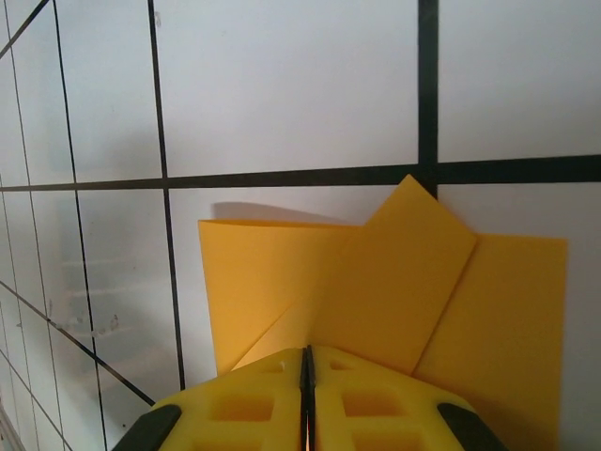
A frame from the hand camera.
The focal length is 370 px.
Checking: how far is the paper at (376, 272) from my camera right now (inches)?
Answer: That's 3.1 in.
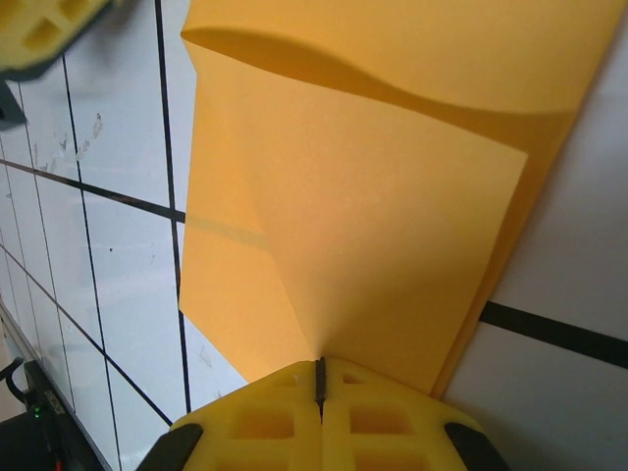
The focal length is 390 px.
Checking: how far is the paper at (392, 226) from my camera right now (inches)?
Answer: That's 2.9 in.
